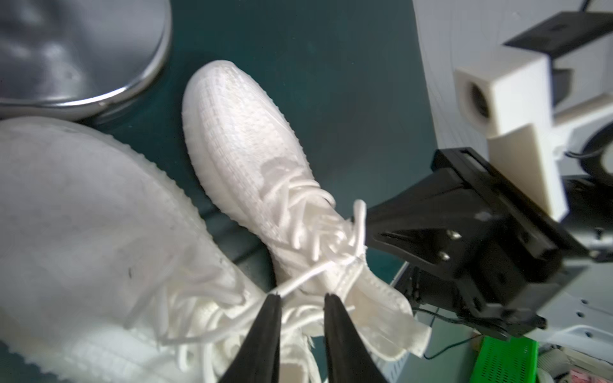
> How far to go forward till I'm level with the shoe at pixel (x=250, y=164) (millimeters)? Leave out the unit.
76
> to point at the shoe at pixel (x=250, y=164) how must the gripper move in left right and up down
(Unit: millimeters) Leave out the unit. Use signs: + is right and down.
(-37, -34)
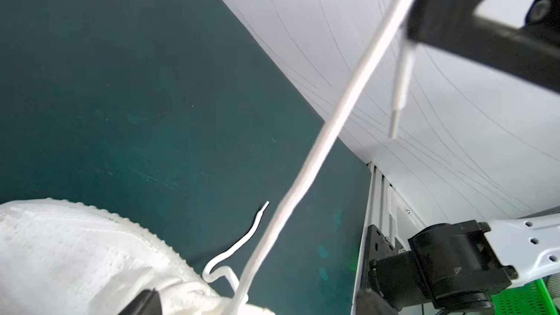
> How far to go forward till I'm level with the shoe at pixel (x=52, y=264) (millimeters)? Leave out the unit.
38
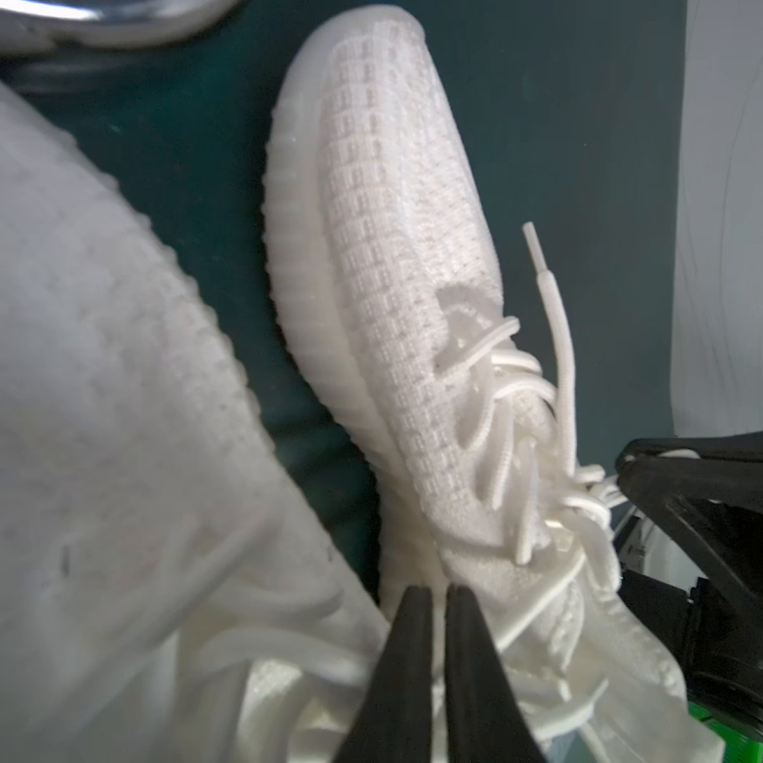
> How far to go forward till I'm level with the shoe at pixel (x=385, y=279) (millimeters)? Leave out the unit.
41
